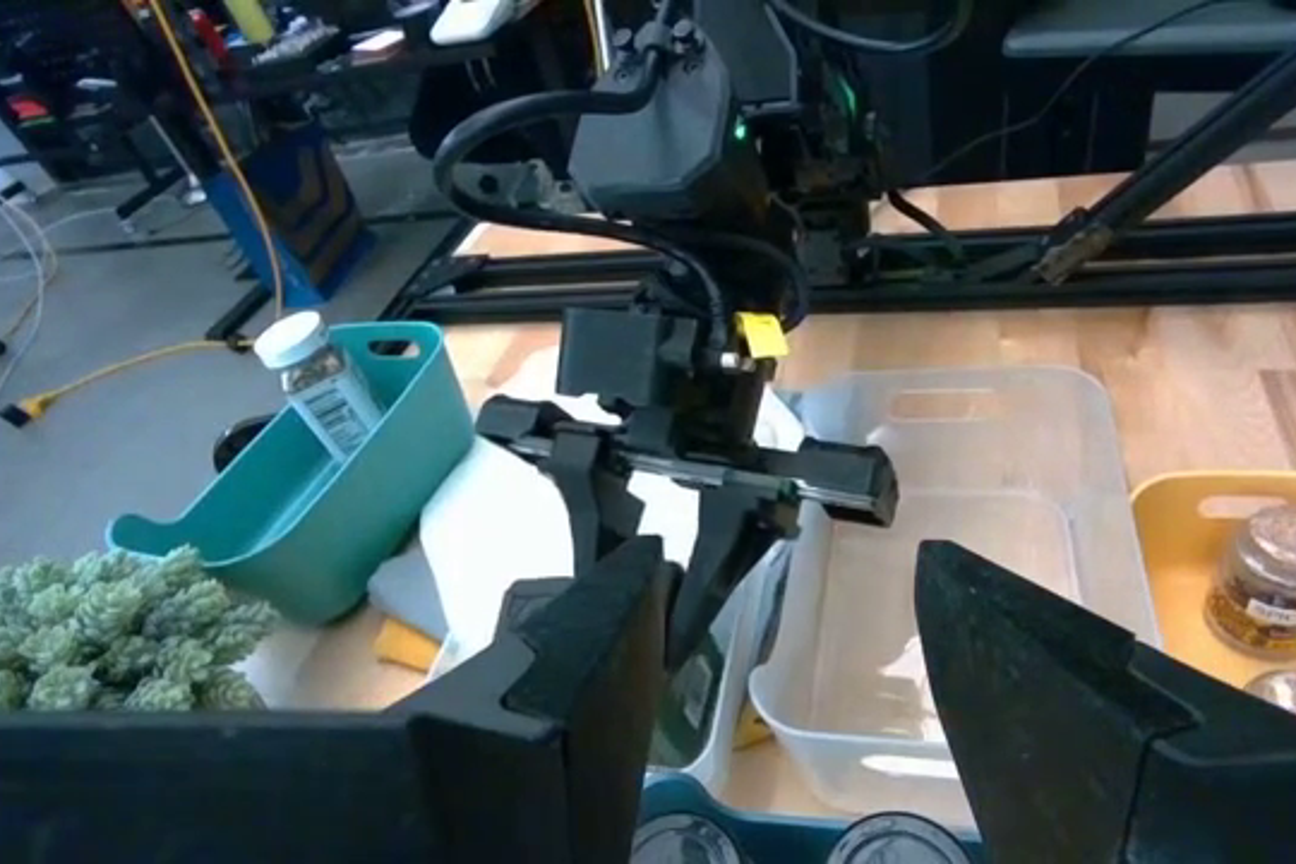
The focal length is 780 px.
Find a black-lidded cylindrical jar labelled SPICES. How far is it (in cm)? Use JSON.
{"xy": [1282, 572], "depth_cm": 29.6}
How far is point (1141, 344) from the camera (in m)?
0.481
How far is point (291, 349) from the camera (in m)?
0.492
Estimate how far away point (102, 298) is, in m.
3.324
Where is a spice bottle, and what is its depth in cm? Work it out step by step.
Location: (327, 394)
Opposite edges: (291, 405), (349, 362)
Size in the image = √((349 - 291)² + (405 - 362)²) = 72 px
Physical size ≈ 4.6 cm
Depth = focal length · physical size / size in the image = 780 · 4.6 / 72 = 49.8 cm
